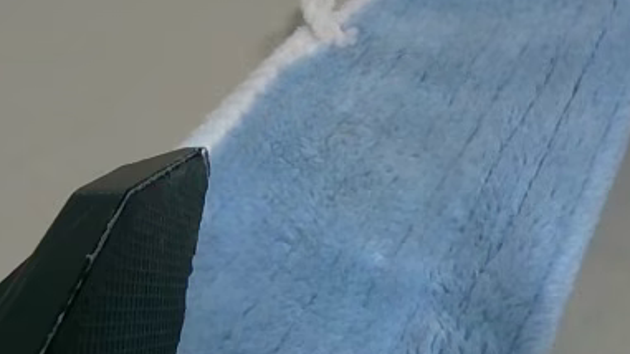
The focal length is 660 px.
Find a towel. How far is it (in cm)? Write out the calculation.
Location: (415, 161)
Edge pixels: (240, 89), (597, 216)
Apparent size = √((597 - 240)² + (216 - 89)²) = 379 px
Actual size ≈ 10.3 cm
Distance = focal length · actual size / apparent size = 660 · 10.3 / 379 = 17.9 cm
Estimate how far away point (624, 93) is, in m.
0.183
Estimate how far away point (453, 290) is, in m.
0.143
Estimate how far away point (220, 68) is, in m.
0.204
